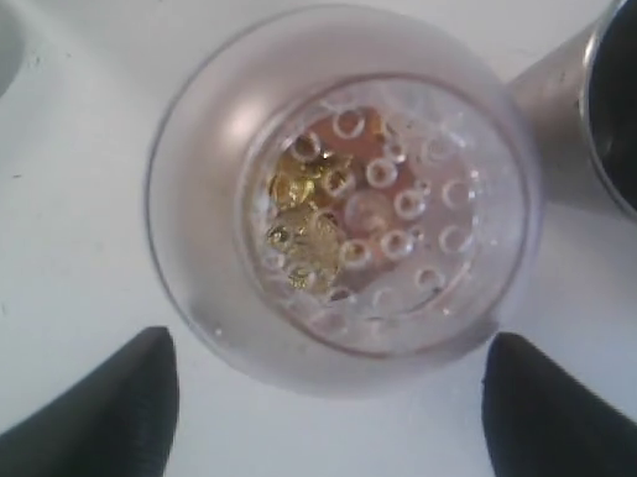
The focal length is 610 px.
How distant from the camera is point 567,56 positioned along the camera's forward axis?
0.194 m

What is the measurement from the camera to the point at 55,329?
0.281 meters

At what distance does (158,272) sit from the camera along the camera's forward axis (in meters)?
0.283

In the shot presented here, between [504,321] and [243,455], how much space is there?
13.9 centimetres

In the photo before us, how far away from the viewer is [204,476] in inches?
11.38

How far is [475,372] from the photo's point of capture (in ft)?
0.972

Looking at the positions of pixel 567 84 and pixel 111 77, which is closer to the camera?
pixel 567 84

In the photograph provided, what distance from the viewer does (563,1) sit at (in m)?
0.289

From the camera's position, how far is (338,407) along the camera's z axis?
292 millimetres

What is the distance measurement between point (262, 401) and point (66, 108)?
16.1 centimetres

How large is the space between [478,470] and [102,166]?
22.9 centimetres

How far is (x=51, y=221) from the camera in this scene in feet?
0.915

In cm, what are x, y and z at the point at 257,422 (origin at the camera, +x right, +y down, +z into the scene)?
(-2.8, 8.6, 29.0)

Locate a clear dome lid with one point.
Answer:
(345, 197)

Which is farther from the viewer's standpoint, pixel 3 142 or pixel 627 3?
pixel 3 142

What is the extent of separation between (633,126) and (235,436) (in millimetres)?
227

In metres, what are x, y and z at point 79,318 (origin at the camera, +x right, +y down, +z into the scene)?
(-0.109, 0.036, 0.282)
